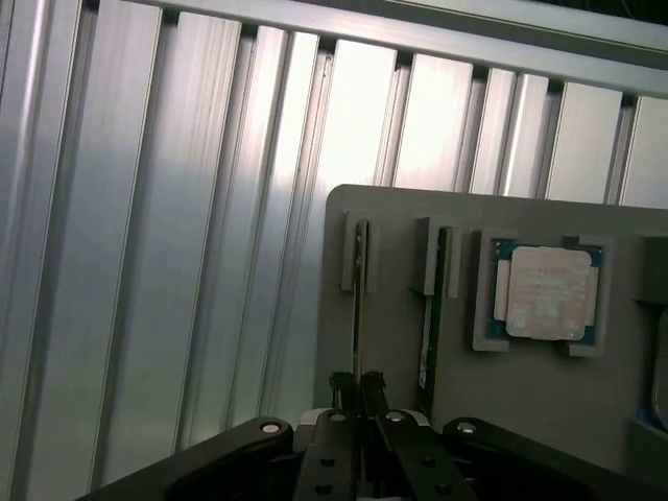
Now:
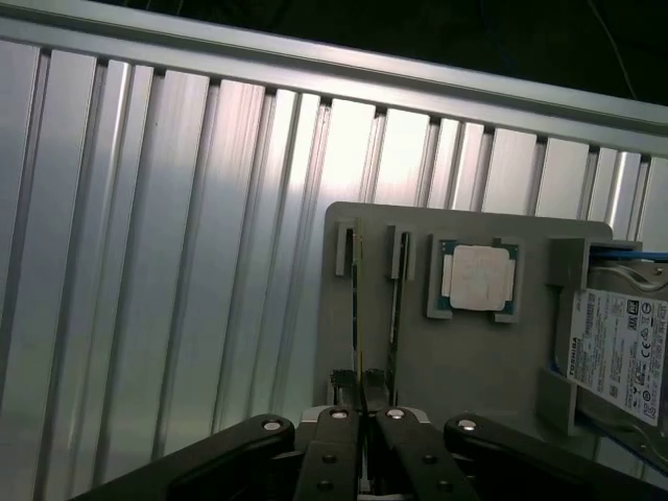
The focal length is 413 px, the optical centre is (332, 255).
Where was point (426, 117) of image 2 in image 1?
[468, 67]
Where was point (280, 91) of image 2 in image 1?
[262, 29]
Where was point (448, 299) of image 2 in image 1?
[503, 323]
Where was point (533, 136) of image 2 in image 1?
[618, 93]
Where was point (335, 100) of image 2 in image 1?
[341, 42]
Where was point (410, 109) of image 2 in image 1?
[446, 55]
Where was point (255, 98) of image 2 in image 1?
[227, 39]
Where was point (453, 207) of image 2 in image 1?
[506, 193]
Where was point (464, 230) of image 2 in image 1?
[527, 224]
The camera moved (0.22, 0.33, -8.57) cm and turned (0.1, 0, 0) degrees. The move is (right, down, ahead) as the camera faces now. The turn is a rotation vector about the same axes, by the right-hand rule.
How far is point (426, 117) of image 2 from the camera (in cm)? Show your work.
Match in image 1: (468, 67)
Lens distortion: small
Without the rotation = (468, 67) rotated by (-0.1, 0, 0) degrees = (468, 68)
Parallax in y = 68 - 117 = -49 px
Pixels from centre = 68 - 255 = -187 px
Depth = (focal length × move down - pixels from centre × move ahead) / parallax = (413 × 0.33 - (-187) × (-8.57)) / (-49) = (136.29 - 1602.59) / (-49) = -1466.3 / (-49) = 29.9 cm
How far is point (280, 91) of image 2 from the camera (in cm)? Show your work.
Match in image 1: (262, 29)
Lens distortion: small
Without the rotation = (262, 29) rotated by (-0.1, 0, 0) degrees = (262, 30)
Parallax in y = 30 - 91 = -61 px
Pixels from centre = 30 - 255 = -225 px
Depth = (focal length × move down - pixels from centre × move ahead) / parallax = (413 × 0.33 - (-225) × (-8.57)) / (-61) = (136.29 - 1928.25) / (-61) = -1791.96 / (-61) = 29.4 cm
